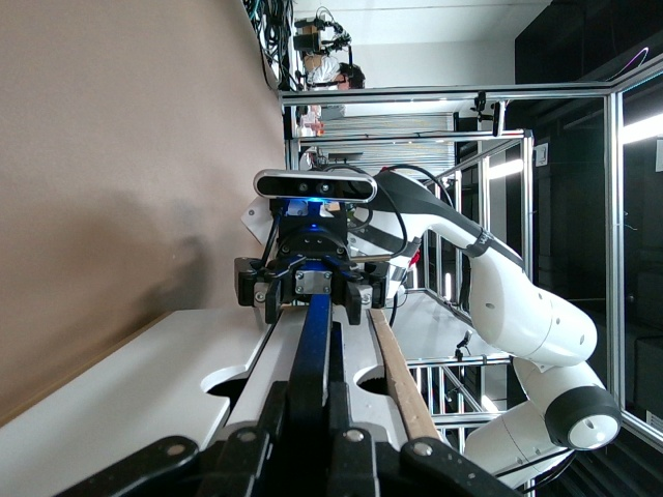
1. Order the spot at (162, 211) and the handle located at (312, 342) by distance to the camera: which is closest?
the handle located at (312, 342)
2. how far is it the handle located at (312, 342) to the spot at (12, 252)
about 168 mm
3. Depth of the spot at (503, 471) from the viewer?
about 649 mm
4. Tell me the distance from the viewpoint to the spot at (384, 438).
about 161 mm
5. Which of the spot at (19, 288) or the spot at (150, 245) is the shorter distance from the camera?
the spot at (19, 288)
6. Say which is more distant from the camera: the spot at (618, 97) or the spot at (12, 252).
the spot at (618, 97)
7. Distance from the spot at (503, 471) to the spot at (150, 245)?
about 639 mm
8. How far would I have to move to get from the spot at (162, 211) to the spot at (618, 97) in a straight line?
about 1609 mm
